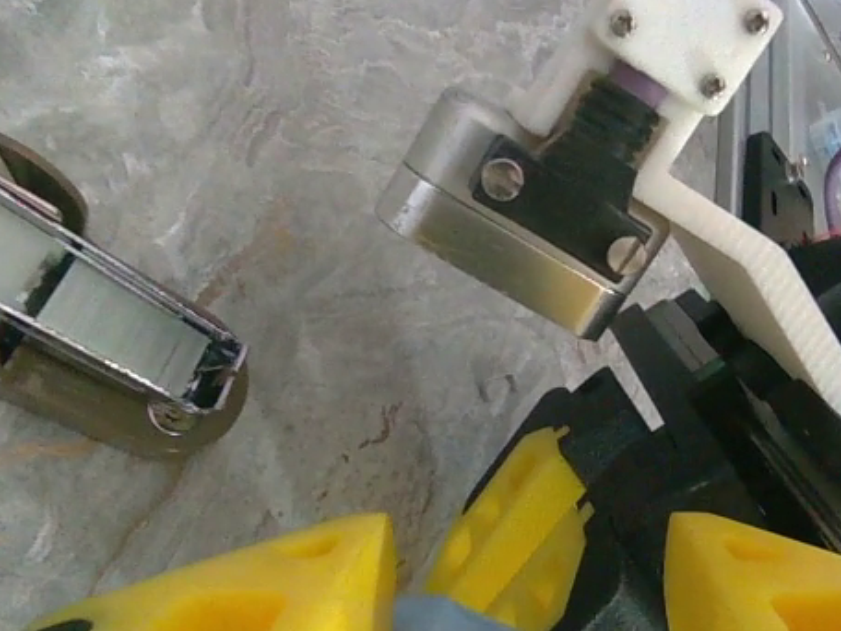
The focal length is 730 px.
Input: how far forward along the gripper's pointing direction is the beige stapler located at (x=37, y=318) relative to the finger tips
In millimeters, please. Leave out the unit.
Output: 23
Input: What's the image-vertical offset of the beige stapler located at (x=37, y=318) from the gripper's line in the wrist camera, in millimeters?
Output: up: 22
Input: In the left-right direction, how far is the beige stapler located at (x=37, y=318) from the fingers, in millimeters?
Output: left: 72
